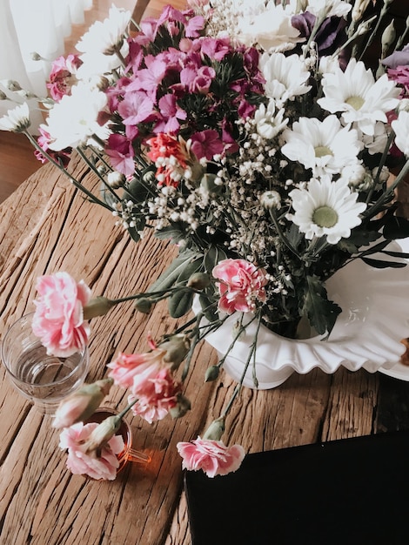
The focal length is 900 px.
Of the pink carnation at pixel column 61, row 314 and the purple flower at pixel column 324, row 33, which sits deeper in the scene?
the purple flower
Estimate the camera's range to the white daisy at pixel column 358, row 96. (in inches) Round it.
about 26 inches
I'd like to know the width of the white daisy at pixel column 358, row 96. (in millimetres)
about 55 millimetres
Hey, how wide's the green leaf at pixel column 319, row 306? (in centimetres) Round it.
about 3 centimetres
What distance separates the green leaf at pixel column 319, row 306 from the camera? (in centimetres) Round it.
about 72 centimetres
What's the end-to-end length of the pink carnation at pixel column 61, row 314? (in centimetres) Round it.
about 6 centimetres
